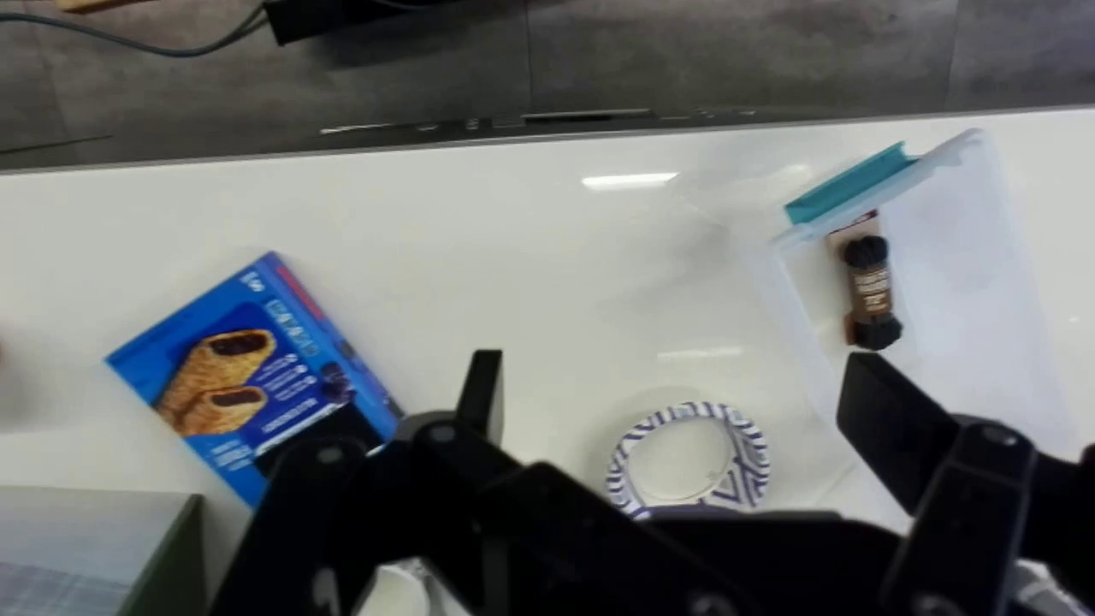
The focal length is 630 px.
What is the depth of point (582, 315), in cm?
54.0
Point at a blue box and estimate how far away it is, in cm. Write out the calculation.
Position in the image: (245, 369)
Edges: (189, 445), (335, 328)
Size in pixels = √((335 - 189)² + (445 - 328)²) = 187 px
Physical size ≈ 14.5 cm
Distance = focal length · physical size / size in pixels = 630 · 14.5 / 187 = 48.9 cm
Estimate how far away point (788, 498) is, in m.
0.632
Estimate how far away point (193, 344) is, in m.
0.468
